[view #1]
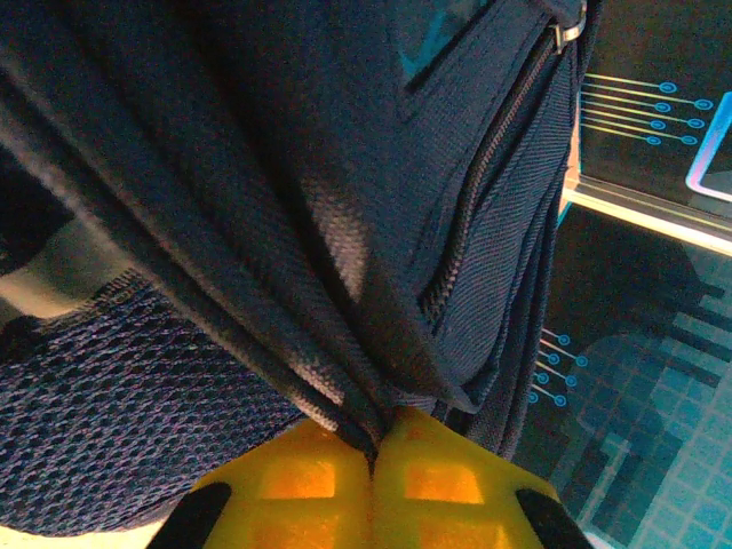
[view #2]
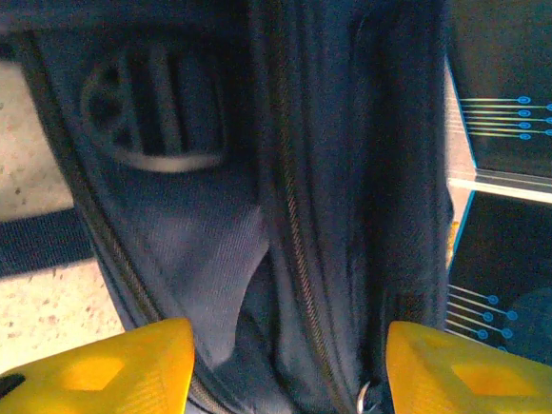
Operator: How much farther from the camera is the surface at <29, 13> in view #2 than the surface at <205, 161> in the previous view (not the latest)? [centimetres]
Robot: 4.4 cm
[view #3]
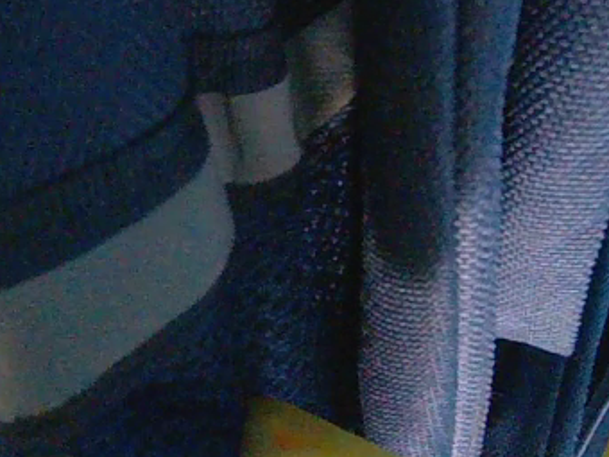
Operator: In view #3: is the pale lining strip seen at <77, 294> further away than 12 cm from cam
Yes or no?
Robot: no
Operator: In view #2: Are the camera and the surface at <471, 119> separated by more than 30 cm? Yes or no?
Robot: yes
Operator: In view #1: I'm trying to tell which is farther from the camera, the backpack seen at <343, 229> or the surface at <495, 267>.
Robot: the surface at <495, 267>
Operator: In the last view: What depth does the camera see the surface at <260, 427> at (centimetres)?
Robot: 8.2 cm
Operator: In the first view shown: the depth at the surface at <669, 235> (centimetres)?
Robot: 73.0 cm
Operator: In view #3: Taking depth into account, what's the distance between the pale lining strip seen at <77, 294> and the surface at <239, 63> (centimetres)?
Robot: 2.7 cm
